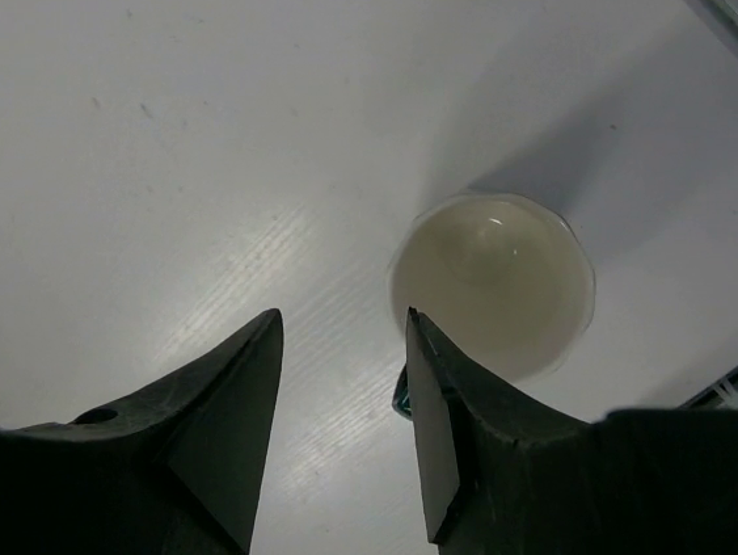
Which of the two, pixel [268, 499] or pixel [96, 53], is further from the camera? Reply in plain English. -> I think pixel [268, 499].
Give the depth of pixel [135, 383] relative to the camera. Measure in cm. Reply in plain English. -> Maybe 37.8 centimetres.
Estimate how far from the lens pixel [295, 171] is. Measure in cm. Reply in plain English. -> It's about 32.7 centimetres away.
